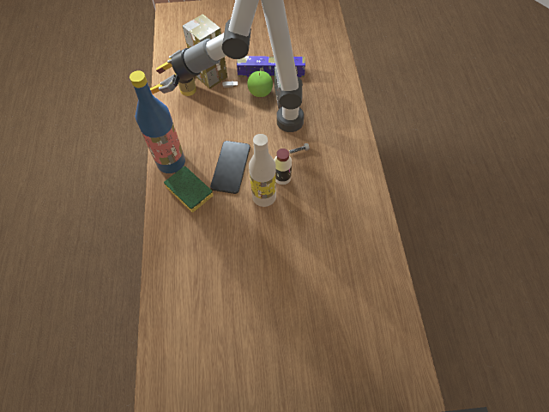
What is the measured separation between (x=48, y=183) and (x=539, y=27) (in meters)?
2.896

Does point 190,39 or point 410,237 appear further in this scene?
point 410,237

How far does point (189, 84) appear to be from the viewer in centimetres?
119.7

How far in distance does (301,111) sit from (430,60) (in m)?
1.637

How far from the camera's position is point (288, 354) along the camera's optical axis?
0.890 meters

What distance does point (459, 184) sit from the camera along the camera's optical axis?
2.055m

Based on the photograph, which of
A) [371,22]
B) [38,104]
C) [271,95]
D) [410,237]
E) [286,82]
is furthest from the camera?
[371,22]

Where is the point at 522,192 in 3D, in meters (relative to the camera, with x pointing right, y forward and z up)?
(1.178, 2.031, 0.063)

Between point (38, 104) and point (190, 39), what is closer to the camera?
point (190, 39)

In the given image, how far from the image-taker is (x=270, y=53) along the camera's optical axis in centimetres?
131.0

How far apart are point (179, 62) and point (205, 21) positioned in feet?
0.737

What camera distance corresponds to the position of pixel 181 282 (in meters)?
0.967

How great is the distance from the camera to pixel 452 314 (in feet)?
5.777

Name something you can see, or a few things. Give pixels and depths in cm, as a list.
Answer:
- sponge (189,189): 105.6 cm

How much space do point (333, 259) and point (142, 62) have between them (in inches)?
77.88

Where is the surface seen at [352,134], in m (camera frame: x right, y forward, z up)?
(0.210, 1.160, 0.194)

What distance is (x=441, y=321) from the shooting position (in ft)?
5.736

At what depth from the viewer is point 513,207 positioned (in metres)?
1.994
